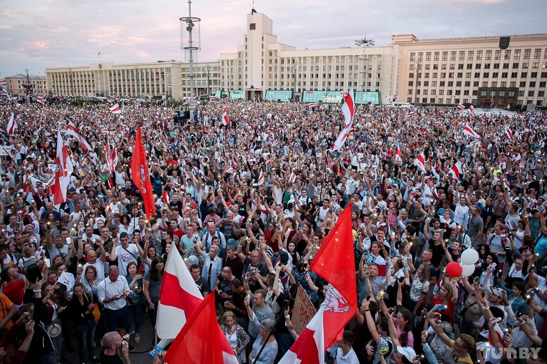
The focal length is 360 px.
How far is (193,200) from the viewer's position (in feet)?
30.2

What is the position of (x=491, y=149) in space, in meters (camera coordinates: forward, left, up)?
(17.55, -10.61, 1.59)

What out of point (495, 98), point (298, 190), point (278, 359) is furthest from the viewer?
point (495, 98)

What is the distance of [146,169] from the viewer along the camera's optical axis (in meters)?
7.15

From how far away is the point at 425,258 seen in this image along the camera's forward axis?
5035 mm

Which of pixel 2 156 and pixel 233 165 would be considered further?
pixel 2 156

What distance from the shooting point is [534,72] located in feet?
240

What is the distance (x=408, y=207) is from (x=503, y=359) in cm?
522

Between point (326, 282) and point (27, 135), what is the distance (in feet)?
59.8

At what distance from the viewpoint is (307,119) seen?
28844mm

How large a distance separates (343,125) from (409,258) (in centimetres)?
2000

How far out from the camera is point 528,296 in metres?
3.86

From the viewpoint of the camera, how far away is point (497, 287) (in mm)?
4801

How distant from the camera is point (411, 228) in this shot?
6.35 metres

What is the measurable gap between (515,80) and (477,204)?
83352 millimetres

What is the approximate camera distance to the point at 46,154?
14445 millimetres

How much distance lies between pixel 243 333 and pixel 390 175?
803 centimetres

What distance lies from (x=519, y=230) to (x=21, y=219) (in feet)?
31.6

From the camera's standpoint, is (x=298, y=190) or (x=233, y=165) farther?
(x=233, y=165)

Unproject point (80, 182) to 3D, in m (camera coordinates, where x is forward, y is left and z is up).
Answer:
(9.70, 5.18, -0.01)

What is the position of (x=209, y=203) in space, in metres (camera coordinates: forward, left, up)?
(8.80, 1.56, -0.52)

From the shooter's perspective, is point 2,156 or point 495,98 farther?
point 495,98

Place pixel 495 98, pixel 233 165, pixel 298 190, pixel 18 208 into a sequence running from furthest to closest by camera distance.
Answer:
pixel 495 98, pixel 233 165, pixel 298 190, pixel 18 208
